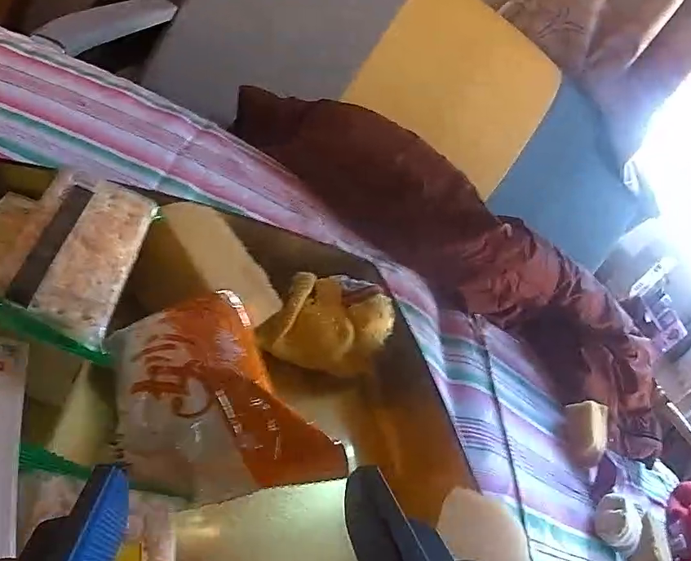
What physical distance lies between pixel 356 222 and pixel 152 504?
382mm

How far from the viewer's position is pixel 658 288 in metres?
1.43

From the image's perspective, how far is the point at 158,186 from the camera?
0.36m

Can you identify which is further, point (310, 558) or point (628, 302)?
point (628, 302)

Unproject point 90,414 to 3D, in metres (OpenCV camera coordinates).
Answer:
(-0.108, 0.057, 0.190)

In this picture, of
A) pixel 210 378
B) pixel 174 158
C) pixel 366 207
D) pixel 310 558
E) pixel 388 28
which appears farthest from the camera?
pixel 388 28

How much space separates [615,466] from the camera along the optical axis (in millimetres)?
491

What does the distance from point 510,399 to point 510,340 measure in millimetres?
115

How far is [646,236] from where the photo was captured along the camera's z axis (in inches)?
50.74

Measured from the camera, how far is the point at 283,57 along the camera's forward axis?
3.020 ft

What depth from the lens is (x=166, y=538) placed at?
0.14m

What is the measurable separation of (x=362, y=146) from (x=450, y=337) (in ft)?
0.69

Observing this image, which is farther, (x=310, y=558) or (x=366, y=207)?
(x=366, y=207)

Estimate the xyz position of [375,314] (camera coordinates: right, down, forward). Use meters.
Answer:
(0.018, 0.020, 0.297)

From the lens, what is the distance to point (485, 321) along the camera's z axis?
1.807 ft

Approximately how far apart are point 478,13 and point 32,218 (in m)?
1.02

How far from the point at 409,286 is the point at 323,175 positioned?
0.14 meters

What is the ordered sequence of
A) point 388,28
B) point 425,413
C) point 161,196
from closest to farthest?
point 161,196 < point 425,413 < point 388,28

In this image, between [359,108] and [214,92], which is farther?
[214,92]

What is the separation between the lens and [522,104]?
0.99 meters

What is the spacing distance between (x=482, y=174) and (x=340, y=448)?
964 mm

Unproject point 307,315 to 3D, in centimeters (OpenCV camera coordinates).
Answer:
(-2.1, 2.0, 28.5)

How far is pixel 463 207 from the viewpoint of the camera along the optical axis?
1.579 feet
